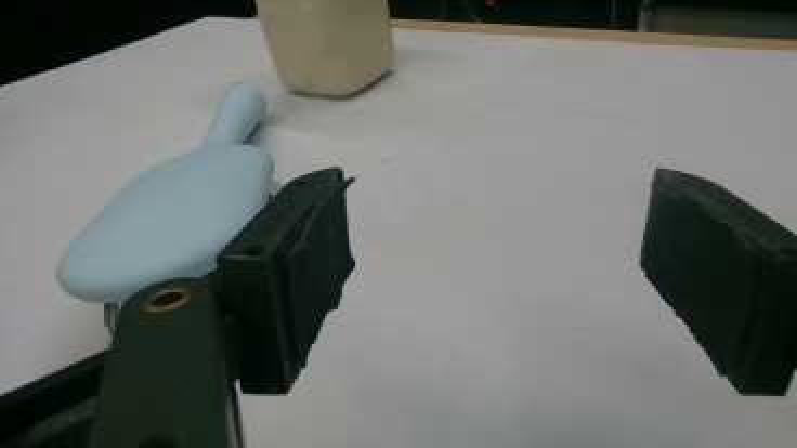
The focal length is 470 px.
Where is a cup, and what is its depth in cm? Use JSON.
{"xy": [323, 11], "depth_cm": 32.6}
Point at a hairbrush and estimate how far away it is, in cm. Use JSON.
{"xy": [174, 213], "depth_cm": 18.2}
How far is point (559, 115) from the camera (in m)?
0.311
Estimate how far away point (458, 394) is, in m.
0.155
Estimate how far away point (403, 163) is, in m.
0.279
